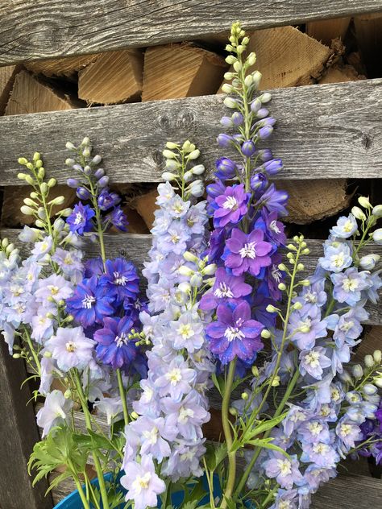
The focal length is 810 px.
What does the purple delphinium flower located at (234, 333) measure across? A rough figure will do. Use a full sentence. To fit around the purple delphinium flower located at (234, 333), the fingers should spread 6cm.
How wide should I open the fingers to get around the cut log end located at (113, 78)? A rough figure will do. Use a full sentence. Edge to edge, the cut log end located at (113, 78) spans 9cm.
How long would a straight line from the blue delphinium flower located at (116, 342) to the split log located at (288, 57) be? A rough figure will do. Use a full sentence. The 3D distance between the blue delphinium flower located at (116, 342) and the split log located at (288, 57) comes to 39cm.
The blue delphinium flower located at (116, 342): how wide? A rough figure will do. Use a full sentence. The span of the blue delphinium flower located at (116, 342) from edge to edge is 6cm.
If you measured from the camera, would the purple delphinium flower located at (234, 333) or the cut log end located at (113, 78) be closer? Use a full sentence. Looking at the purple delphinium flower located at (234, 333) and the cut log end located at (113, 78), the camera sits closer to the purple delphinium flower.
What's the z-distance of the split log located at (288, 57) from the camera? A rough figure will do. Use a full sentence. From where the picture was taken, the split log located at (288, 57) is about 94cm away.
